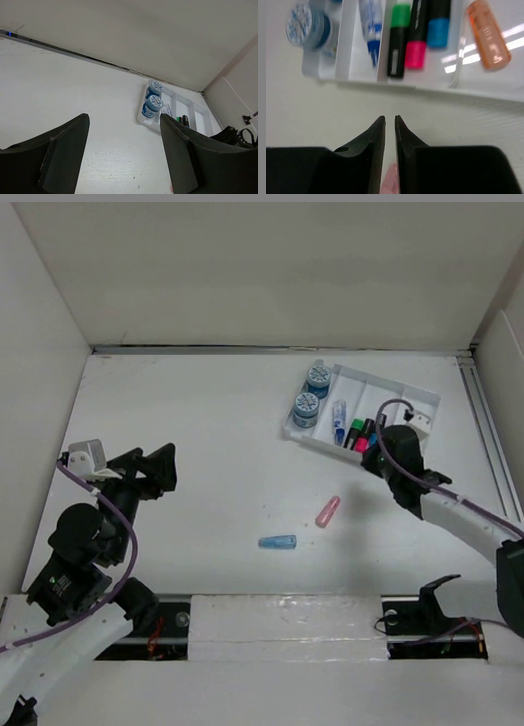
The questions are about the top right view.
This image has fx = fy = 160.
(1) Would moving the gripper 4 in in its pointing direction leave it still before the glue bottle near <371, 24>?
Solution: Yes
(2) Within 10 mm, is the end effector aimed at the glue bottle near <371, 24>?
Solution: No
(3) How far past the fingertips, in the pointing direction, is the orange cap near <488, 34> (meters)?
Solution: 0.09 m
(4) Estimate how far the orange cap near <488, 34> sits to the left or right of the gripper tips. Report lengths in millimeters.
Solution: 113 mm to the right
